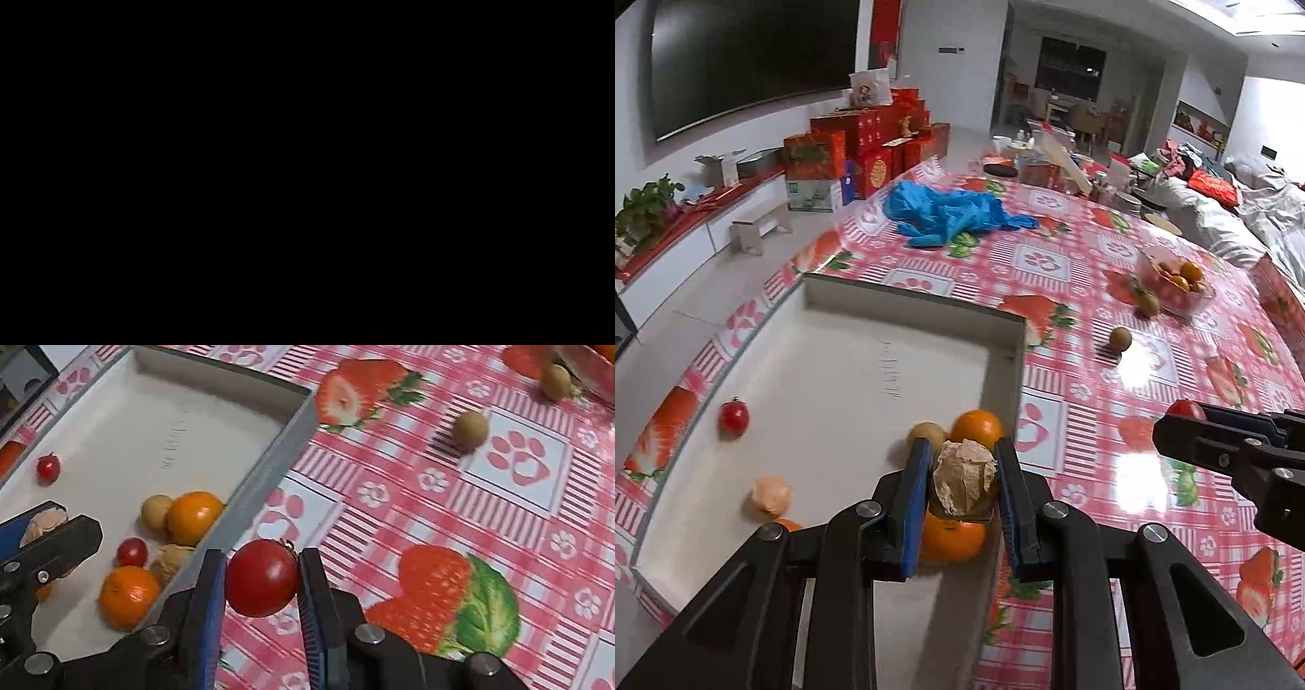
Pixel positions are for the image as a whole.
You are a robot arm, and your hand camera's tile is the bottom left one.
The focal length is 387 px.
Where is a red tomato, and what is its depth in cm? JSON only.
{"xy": [261, 577], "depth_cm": 10.9}
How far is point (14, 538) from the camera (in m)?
0.153
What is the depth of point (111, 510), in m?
0.279
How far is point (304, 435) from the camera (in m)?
0.260
